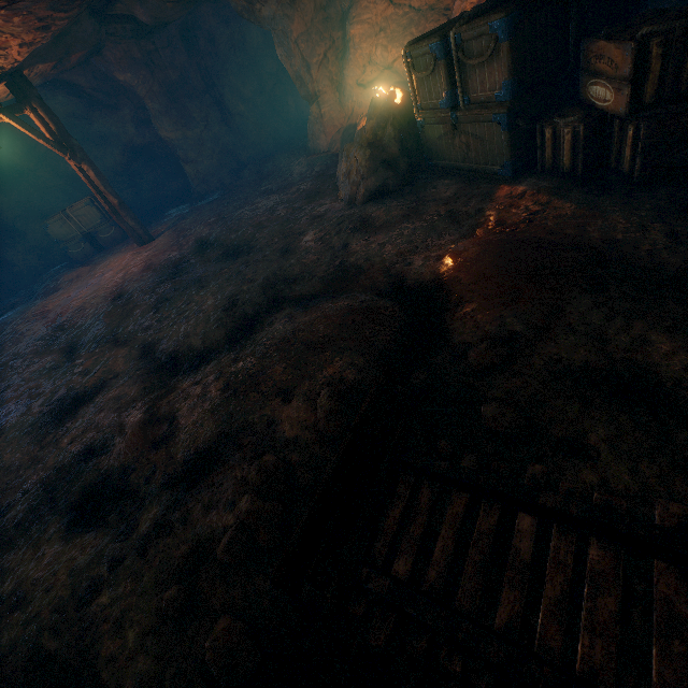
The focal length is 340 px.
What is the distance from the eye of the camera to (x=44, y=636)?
231 centimetres

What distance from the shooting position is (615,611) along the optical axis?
1.48 meters

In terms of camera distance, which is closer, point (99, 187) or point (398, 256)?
point (398, 256)

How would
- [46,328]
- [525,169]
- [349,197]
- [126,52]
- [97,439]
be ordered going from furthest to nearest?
[126,52] → [46,328] → [349,197] → [525,169] → [97,439]

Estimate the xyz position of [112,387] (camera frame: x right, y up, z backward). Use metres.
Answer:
(-3.26, -0.61, -4.84)

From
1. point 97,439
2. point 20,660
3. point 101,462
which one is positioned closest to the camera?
point 20,660

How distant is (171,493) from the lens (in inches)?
113

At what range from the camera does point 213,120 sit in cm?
1325

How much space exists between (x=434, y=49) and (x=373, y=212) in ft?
7.23

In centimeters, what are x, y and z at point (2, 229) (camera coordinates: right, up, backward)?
(-1474, 495, -1486)

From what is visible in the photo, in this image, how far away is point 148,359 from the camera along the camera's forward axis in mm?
5074

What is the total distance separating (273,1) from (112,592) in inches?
464

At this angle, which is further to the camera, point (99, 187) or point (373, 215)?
point (99, 187)

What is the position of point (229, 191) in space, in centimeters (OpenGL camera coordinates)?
(-420, 559, -1263)

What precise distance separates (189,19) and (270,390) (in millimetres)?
15081

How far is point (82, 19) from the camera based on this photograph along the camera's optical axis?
28.6 ft

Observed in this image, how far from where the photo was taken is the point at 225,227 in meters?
8.58

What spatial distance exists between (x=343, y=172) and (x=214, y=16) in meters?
10.9

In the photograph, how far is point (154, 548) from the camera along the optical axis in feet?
8.27

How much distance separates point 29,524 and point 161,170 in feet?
51.9

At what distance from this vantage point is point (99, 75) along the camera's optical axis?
39.1 feet

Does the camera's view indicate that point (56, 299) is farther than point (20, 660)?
Yes

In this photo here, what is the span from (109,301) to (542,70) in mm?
9185
